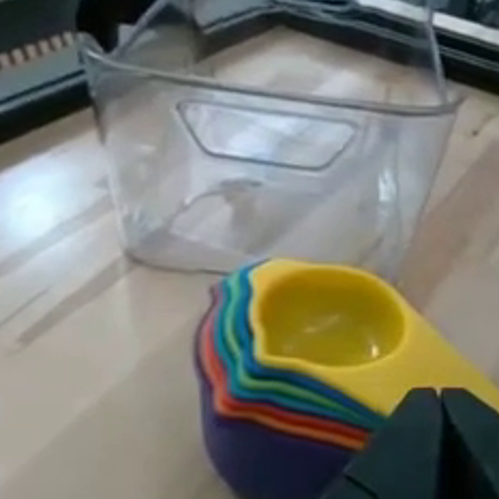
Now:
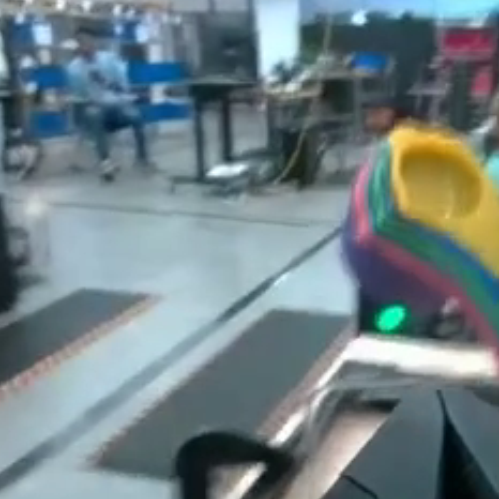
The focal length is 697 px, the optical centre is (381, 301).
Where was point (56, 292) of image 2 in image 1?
out of view
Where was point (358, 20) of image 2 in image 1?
out of view
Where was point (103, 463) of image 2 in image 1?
hidden
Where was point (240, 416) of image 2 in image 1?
hidden
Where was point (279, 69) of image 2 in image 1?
out of view
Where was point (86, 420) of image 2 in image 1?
hidden
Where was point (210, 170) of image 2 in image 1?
out of view
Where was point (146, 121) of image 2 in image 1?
out of view
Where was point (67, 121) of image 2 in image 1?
out of view
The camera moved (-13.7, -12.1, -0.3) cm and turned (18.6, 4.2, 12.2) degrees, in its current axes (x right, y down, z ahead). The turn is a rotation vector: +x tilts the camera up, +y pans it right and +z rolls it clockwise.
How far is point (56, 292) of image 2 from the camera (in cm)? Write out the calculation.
Same point in image 1: out of view, so can't triangulate
Depth by eye ≈ 366.6 cm
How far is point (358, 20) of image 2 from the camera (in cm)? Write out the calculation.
Same point in image 1: out of view, so can't triangulate
Depth by eye ≈ 527.2 cm
